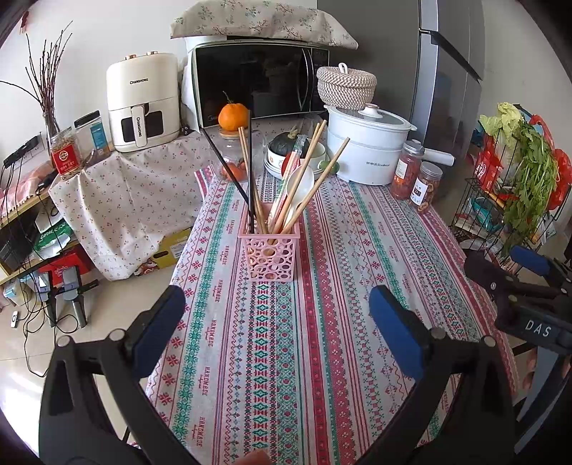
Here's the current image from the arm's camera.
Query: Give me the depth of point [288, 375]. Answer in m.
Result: 0.219 m
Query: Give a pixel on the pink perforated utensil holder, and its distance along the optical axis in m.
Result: [269, 255], 0.293 m
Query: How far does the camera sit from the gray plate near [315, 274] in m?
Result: gray plate not visible
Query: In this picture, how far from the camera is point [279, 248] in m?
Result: 0.284 m
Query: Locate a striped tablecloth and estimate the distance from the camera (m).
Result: [340, 272], 0.341 m
